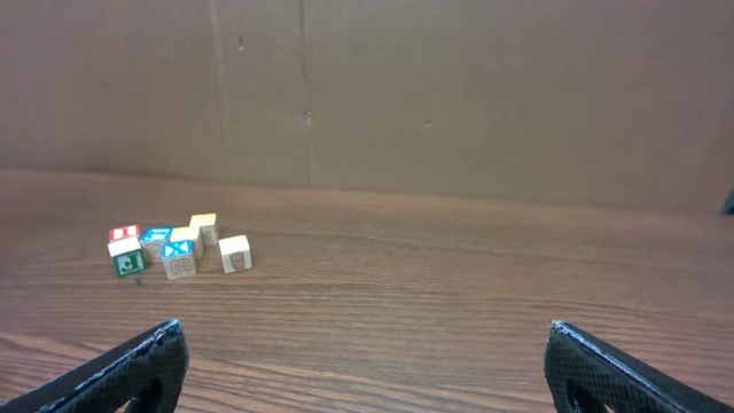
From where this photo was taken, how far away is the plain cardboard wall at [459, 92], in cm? 55.9 centimeters.
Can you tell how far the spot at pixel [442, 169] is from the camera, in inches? 24.2 inches.
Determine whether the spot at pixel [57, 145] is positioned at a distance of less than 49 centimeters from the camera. Nope.
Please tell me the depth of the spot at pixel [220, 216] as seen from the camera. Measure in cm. 55.2 centimeters.
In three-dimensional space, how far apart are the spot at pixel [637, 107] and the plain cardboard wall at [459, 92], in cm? 25.6 centimeters.
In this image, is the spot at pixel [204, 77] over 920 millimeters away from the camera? Nope.
